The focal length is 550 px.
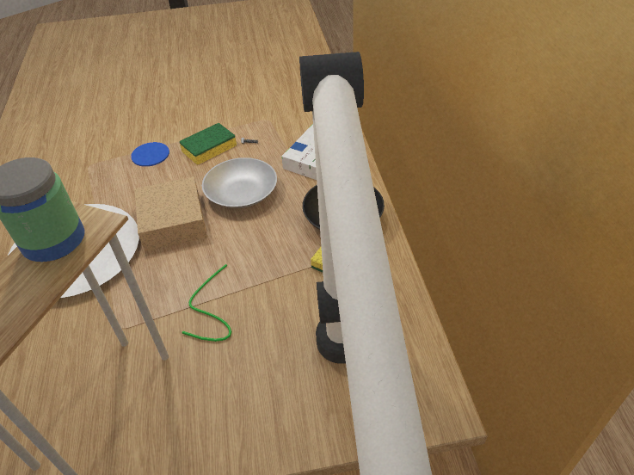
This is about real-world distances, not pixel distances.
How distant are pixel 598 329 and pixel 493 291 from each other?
13.57 inches

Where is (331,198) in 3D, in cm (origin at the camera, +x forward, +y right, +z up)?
(51.2, 1.4, 3.6)

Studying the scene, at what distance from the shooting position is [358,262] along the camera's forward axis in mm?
454

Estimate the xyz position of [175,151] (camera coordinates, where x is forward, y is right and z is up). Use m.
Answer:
(1.286, -0.329, 0.200)

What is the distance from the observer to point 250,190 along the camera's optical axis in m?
1.171

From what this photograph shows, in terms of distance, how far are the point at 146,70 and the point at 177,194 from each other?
2.037ft

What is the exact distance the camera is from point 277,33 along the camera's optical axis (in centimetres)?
168.1

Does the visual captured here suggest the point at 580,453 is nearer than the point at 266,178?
Yes

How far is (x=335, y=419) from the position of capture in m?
0.814

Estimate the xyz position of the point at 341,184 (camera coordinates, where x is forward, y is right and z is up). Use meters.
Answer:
(0.511, 0.023, 0.049)

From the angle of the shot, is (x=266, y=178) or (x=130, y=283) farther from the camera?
(x=266, y=178)

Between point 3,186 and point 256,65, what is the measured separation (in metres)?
1.061

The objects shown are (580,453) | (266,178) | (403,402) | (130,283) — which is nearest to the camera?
(403,402)

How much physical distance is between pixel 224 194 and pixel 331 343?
45.3cm

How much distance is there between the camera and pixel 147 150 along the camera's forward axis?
128.5cm

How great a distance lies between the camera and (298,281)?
0.999 meters

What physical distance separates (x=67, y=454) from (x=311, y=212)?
0.585m

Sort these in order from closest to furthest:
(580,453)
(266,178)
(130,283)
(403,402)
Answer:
(403,402), (130,283), (580,453), (266,178)

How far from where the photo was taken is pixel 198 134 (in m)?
1.275

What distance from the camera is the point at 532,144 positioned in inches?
33.81

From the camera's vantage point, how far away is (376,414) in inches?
14.86

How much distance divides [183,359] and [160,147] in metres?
0.585
